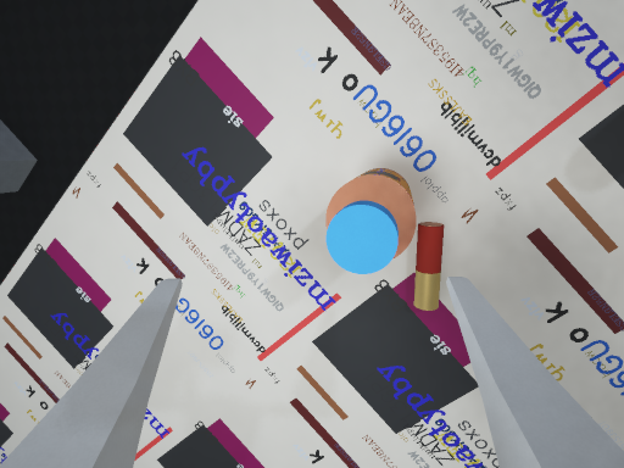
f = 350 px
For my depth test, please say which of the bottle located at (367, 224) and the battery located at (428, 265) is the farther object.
The battery.
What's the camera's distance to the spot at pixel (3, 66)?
124.4 centimeters.
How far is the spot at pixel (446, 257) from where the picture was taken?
27.0 centimeters.
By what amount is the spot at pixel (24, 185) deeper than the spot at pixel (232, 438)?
97.8 centimeters.
